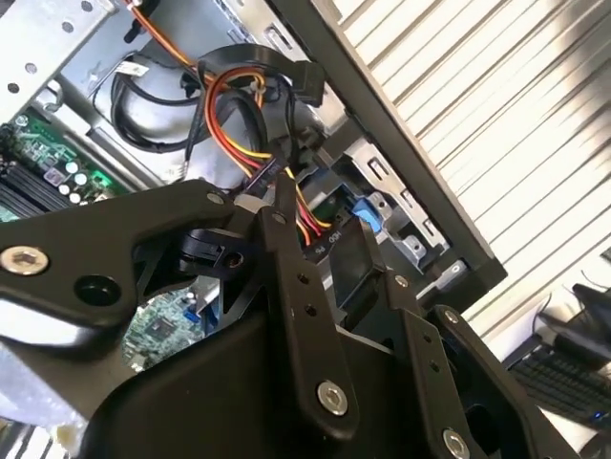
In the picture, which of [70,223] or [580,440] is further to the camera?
[580,440]

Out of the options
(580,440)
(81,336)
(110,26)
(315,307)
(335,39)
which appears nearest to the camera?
(81,336)

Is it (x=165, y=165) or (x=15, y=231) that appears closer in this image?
(x=15, y=231)

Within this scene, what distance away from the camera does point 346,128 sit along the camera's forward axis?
0.547 ft

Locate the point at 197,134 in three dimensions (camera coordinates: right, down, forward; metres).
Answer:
(-0.078, -0.068, 0.272)

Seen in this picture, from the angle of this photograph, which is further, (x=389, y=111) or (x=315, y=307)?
(x=389, y=111)

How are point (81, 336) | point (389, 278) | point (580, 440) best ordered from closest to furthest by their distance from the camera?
1. point (81, 336)
2. point (389, 278)
3. point (580, 440)

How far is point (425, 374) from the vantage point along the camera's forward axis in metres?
0.08

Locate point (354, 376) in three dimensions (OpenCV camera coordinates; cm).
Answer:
(1.0, 3.1, 7.9)

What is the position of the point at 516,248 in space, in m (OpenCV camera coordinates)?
(0.250, 0.023, 0.444)

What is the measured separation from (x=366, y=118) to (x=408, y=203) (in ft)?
0.16

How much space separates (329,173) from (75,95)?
21.0 cm

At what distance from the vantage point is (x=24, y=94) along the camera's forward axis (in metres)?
0.14

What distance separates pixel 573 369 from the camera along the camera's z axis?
0.71 metres

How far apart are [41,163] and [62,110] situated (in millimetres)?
44

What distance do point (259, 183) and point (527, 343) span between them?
70.2 centimetres

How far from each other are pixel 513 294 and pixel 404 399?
0.47 metres

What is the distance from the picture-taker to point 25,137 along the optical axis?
0.27 m

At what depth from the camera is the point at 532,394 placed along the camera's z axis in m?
0.72

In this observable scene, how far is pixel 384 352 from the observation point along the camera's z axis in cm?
9.0

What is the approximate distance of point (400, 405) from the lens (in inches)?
3.02

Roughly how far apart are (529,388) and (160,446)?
0.84m

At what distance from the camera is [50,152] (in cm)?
28.1
